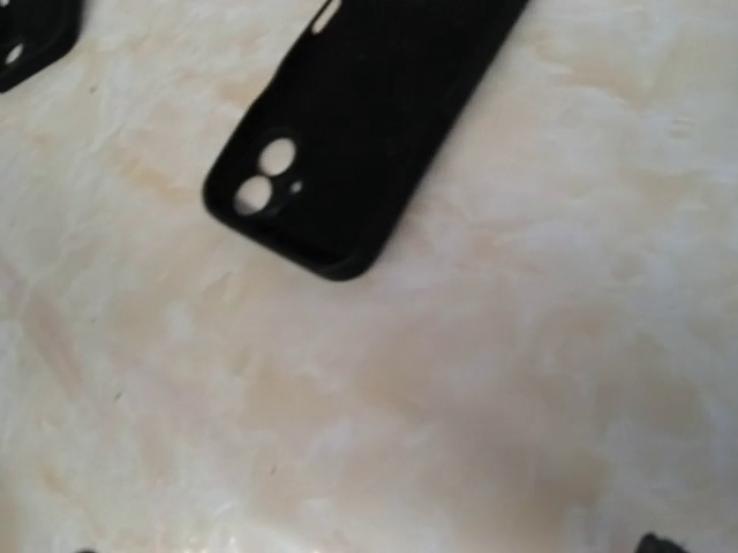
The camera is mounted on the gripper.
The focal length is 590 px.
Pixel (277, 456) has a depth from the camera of 18.4 cm.
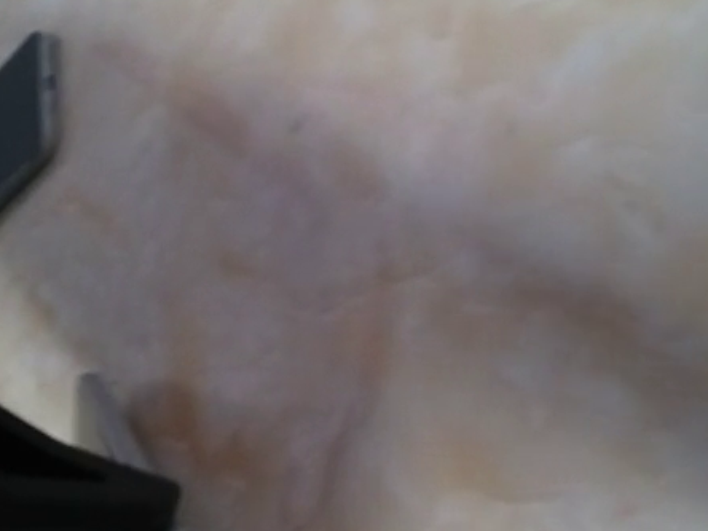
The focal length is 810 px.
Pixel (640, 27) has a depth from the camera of 16.8 cm.
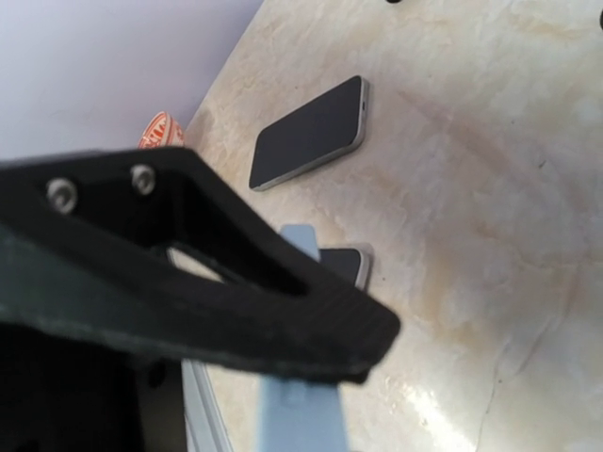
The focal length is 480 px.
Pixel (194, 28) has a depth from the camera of 68.3 cm.
